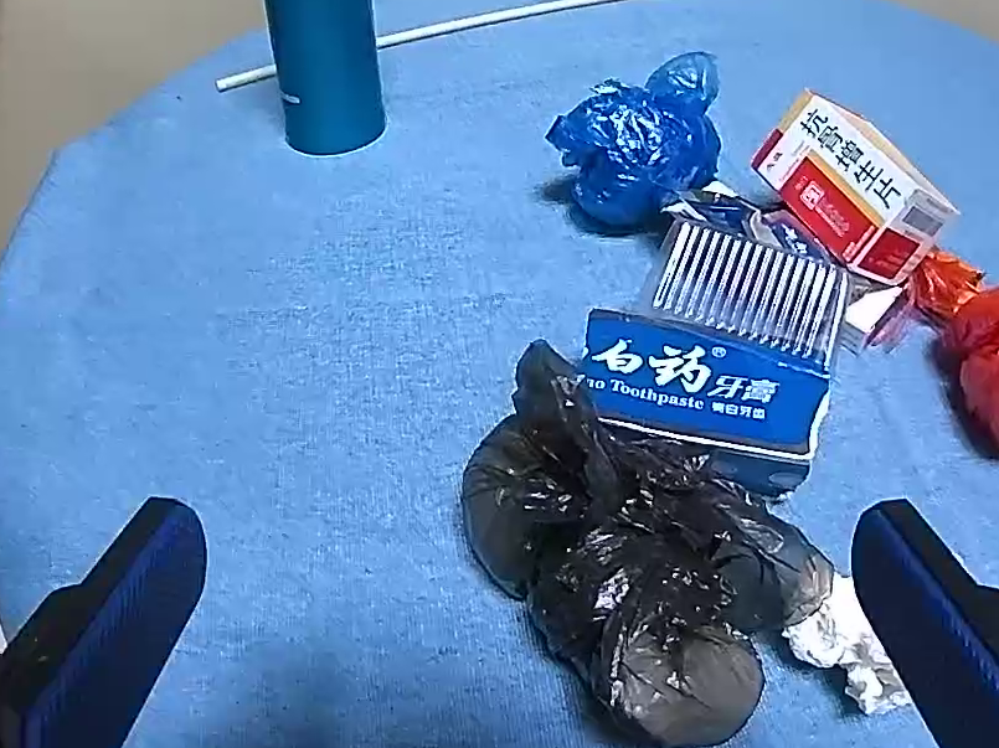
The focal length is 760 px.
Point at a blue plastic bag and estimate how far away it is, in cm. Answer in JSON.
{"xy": [632, 143], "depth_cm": 35.8}
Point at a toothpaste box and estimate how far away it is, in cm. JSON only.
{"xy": [706, 385], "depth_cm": 25.3}
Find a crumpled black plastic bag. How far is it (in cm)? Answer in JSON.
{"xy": [636, 576], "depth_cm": 18.4}
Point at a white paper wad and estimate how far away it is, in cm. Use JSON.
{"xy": [846, 656], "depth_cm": 19.2}
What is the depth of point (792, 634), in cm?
20.1
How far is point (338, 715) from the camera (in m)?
0.20
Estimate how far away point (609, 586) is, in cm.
18.3
